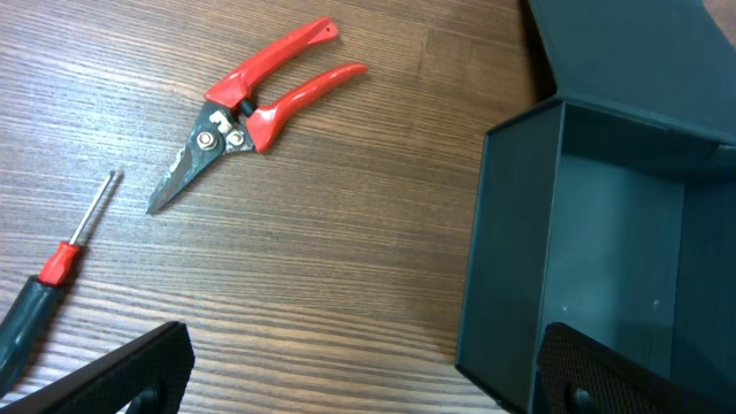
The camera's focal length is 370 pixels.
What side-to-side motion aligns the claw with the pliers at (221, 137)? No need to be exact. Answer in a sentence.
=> Compared with the fingertips, the pliers sit off to the side by 93 mm to the left.
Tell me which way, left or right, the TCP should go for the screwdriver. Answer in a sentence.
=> Relative to my fingers, the screwdriver is on my left.
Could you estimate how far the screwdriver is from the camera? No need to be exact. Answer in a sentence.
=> The camera sees the screwdriver at a depth of 208 mm.
